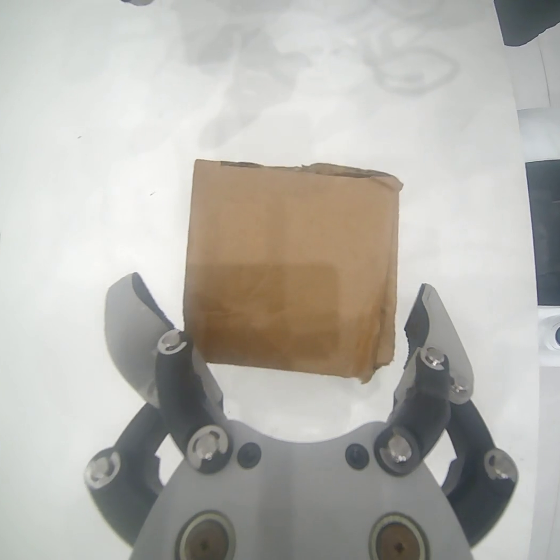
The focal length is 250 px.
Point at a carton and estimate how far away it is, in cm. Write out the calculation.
Position in the image: (291, 270)
Endpoints: (185, 265), (396, 276)
Size in pixels = √((396 − 185)² + (276 − 265)²) = 211 px
Physical size ≈ 8.3 cm
Distance from the camera = focal length × physical size ÷ size in pixels = 250 × 8.3 ÷ 211 = 9.8 cm
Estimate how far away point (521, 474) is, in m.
0.18
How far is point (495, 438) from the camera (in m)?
0.18
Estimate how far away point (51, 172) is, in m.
0.19
